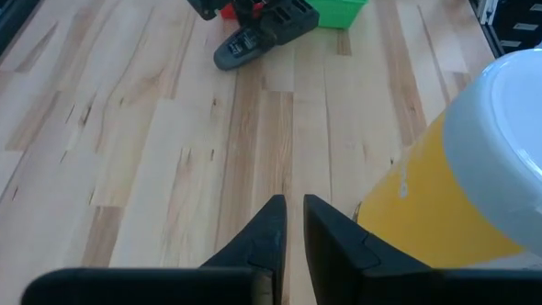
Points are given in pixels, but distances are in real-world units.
The vector from pixel (44, 11) to pixel (13, 163) has a length of 268mm.
The camera is separated from pixel (286, 90) by 406mm.
Between pixel (76, 215) and pixel (278, 63), the nearer to the camera turns out to be pixel (76, 215).
Measured from the camera, pixel (53, 64) is 403mm away.
Pixel (13, 163) sits 329mm from the camera.
The extra depth of pixel (44, 11) over pixel (539, 113) is 325mm.
